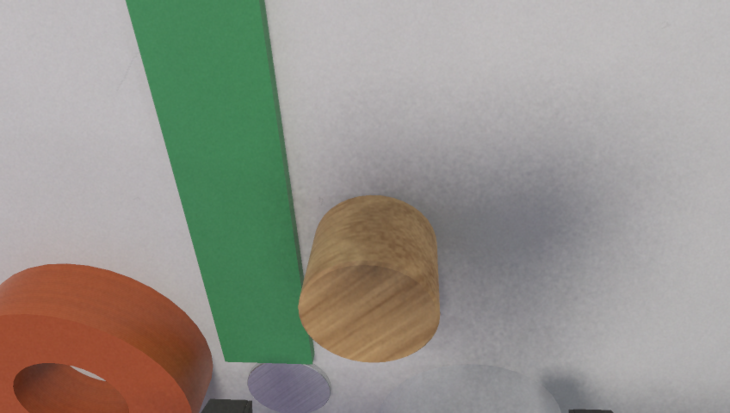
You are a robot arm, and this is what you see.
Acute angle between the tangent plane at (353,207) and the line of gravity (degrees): 0
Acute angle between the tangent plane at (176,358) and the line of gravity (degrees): 0
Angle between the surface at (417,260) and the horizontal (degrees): 90
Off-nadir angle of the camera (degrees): 35
